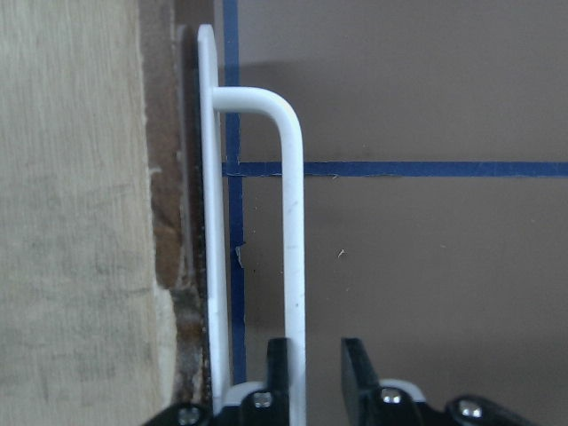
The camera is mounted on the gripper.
Q: Depth reading at the white bar handle seen at (x=293, y=223)? [millimetres] Roughly is fine. Format: JSON
A: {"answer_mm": 145}
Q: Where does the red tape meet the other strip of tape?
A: There is no red tape; the strips of tape on the brown surface are blue.
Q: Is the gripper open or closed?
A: The gripper is open, with a clear gap between its two black fingers.
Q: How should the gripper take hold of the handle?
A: Close the fingers around the long straight part of the bar, with one finger on each side.
